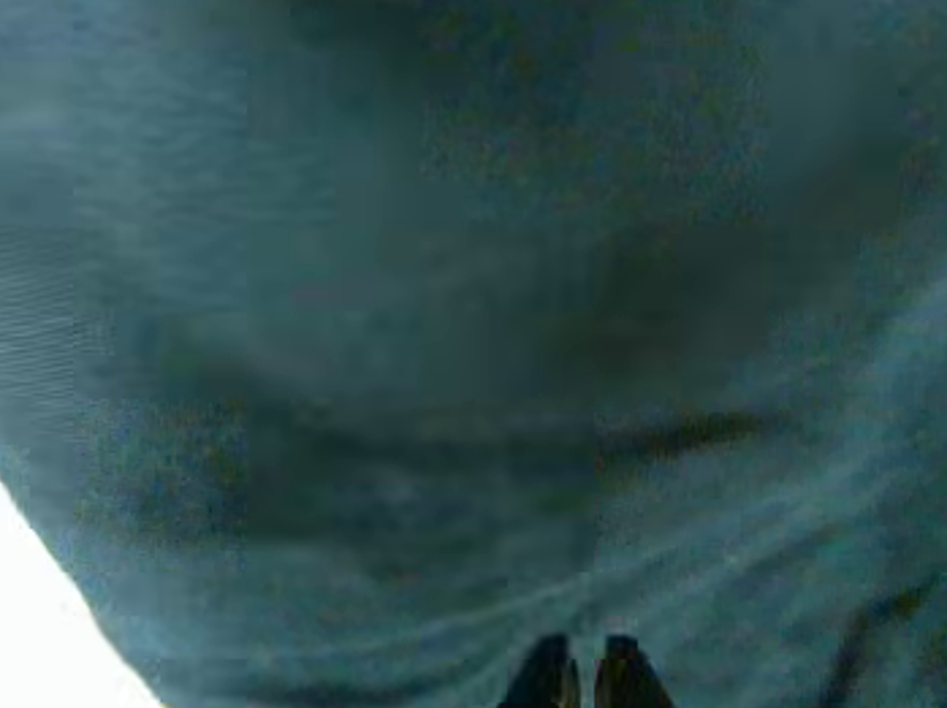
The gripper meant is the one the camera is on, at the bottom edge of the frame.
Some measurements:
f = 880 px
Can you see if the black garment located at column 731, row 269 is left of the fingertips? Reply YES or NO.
NO
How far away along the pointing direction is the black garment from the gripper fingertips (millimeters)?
44 millimeters
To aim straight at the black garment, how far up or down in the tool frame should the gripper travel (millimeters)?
up 31 millimeters
